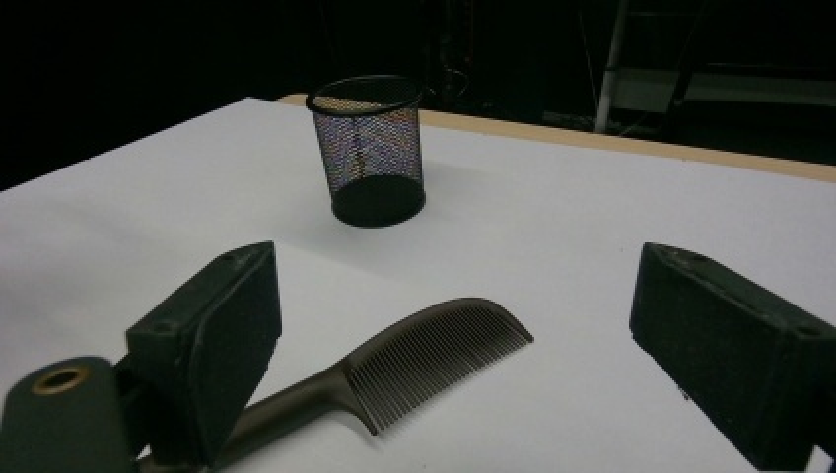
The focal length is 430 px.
(1) If this image were a map with north pointing up, which of the comb or the cup would lie further north?
Solution: The cup
(2) If the image is covered over from the top downward, is the comb hidden before the cup?
Solution: No
